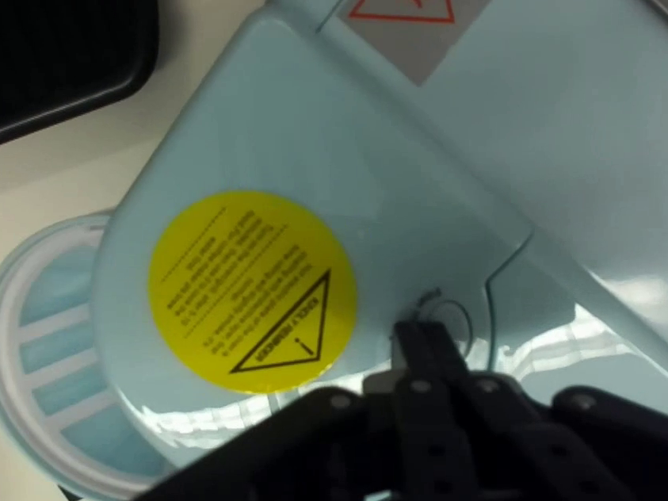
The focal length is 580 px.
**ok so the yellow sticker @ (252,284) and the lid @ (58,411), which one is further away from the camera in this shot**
The lid.

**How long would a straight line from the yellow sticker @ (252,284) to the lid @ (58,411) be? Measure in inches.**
Approximately 4.4 in.

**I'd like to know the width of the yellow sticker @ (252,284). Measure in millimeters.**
Approximately 64 mm.

